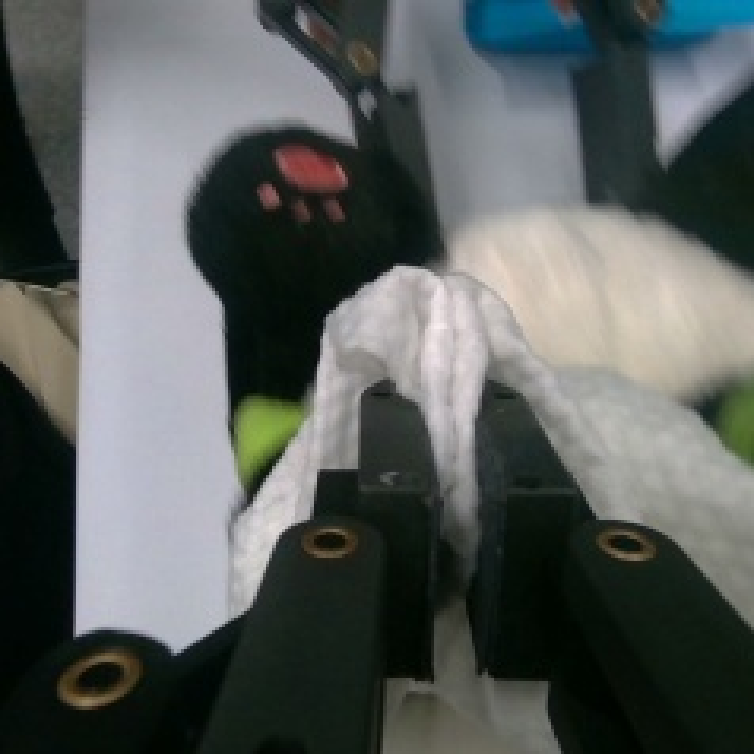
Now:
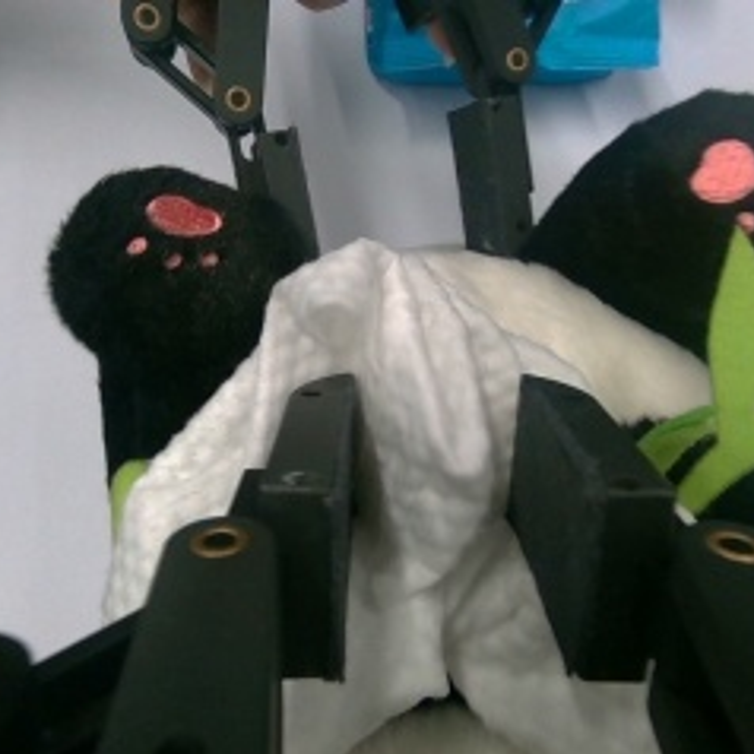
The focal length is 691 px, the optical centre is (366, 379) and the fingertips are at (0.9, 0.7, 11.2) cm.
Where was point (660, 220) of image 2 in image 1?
out of view
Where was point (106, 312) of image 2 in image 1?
[239, 259]
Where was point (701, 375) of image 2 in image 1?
out of view
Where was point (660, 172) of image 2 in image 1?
out of view
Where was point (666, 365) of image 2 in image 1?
out of view
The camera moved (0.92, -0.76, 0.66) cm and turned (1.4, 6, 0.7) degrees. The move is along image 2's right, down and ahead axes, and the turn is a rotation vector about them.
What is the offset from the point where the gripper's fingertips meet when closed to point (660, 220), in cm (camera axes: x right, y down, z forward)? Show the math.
In image 1: out of view, so can't triangulate
Depth ≈ 12.7 cm
Right of the camera = (x − centre x) × depth ÷ focal length = (660 − 366) × 12.7 ÷ 691 = 5.4 cm
Down from the camera = (y − centre y) × depth ÷ focal length = (220 − 379) × 12.7 ÷ 691 = -2.9 cm
From the fingertips = (right, down, depth) − fingertips = (5.4, -2.9, 12.7) − (0.9, 0.7, 11.2) = (4.5, -3.6, 1.5) cm
Between the fingers? no
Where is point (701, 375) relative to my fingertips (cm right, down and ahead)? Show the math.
In image 1: out of view, so can't triangulate
Depth ≈ 13.0 cm
Right of the camera = (x − centre x) × depth ÷ focal length = (701 − 366) × 13.0 ÷ 691 = 6.3 cm
Down from the camera = (y − centre y) × depth ÷ focal length = (375 − 379) × 13.0 ÷ 691 = -0.1 cm
From the fingertips = (right, down, depth) − fingertips = (6.3, -0.1, 13.0) − (0.9, 0.7, 11.2) = (5.4, -0.8, 1.8) cm
Between the fingers? no
